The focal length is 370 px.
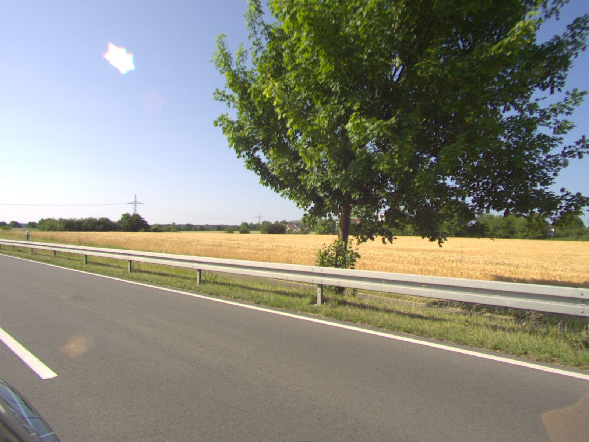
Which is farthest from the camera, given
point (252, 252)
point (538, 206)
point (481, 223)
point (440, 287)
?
point (252, 252)

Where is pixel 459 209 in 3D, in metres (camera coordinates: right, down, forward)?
(4.17, -0.27, 9.15)

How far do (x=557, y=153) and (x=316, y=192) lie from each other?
5.60 meters

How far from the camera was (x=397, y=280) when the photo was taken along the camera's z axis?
15.1m

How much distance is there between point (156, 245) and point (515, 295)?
2877 centimetres

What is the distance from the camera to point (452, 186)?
728cm

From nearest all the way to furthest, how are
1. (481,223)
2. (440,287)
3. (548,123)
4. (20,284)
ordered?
(548,123)
(481,223)
(20,284)
(440,287)

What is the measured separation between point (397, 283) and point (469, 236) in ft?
21.7

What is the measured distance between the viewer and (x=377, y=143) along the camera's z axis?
27.7ft

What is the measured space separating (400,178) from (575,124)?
3.28m

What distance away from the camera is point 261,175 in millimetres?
9346

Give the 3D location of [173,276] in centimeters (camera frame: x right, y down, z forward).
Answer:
(-358, 161, 1106)

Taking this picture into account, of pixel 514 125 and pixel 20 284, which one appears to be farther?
pixel 20 284

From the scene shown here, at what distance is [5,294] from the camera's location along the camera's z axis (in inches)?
335

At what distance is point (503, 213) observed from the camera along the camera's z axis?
8.80 m

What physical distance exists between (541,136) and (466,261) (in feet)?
52.2

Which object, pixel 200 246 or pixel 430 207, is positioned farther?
pixel 200 246

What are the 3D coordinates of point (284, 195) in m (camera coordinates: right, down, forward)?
(-0.32, -0.83, 12.38)

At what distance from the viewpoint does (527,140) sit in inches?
337

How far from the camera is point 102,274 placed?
11.9 m

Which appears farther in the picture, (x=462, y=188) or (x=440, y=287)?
(x=440, y=287)

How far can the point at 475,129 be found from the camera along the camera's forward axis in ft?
24.8

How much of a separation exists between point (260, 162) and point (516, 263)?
17437 mm
